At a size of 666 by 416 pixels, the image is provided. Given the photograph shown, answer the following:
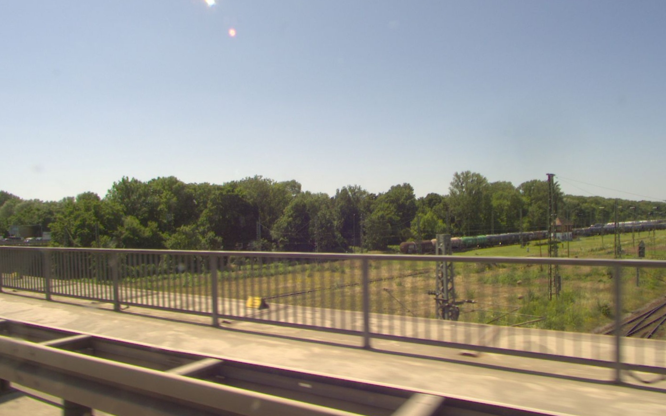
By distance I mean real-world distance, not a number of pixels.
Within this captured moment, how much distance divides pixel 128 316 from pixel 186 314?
0.91m

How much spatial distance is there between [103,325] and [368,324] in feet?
127

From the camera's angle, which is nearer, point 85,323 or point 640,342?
point 85,323

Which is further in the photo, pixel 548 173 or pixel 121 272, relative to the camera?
pixel 548 173

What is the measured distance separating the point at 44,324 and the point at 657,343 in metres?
42.2

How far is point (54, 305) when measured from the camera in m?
8.10

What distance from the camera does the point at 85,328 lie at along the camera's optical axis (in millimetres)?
6287

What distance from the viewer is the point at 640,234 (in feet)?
153

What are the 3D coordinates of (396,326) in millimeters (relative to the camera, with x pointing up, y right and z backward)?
(-10445, 5798, -42058)

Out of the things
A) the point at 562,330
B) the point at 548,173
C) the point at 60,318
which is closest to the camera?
the point at 60,318

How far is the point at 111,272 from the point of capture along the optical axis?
25.3 ft

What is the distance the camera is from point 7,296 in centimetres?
930

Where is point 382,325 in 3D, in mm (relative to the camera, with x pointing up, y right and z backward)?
(-10590, 4616, -43197)

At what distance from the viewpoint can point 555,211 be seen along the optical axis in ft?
173

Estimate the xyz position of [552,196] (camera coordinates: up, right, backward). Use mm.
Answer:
(1143, 24348, -52301)

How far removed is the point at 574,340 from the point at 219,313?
37339 mm

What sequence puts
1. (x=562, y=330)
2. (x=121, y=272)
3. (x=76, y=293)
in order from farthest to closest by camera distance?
(x=562, y=330), (x=76, y=293), (x=121, y=272)

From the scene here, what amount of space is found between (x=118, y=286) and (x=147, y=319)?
1128 mm

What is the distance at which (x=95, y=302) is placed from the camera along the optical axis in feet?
27.1

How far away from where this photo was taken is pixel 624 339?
37123 mm

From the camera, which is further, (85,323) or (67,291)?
(67,291)

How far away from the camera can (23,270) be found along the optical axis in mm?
9525

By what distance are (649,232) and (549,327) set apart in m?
16.3
